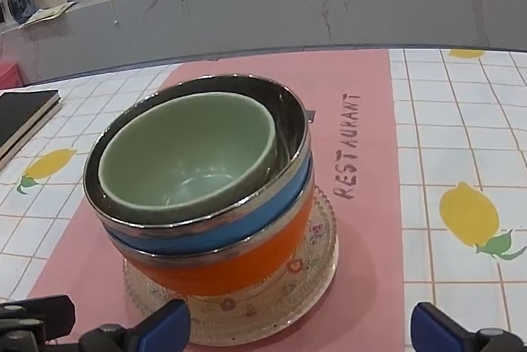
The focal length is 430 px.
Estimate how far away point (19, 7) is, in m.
1.423
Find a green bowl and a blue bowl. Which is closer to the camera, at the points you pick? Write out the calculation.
Green bowl: pixel (187, 158), depth ≈ 22.9 cm
Blue bowl: pixel (225, 235), depth ≈ 19.2 cm
Depths: 19.2 < 22.9
Closer to the camera: blue bowl
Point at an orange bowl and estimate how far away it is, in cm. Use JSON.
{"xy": [228, 276], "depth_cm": 21.2}
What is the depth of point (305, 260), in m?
0.267
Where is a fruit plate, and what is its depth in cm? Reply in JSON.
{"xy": [250, 314], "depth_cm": 24.5}
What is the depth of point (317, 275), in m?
0.267
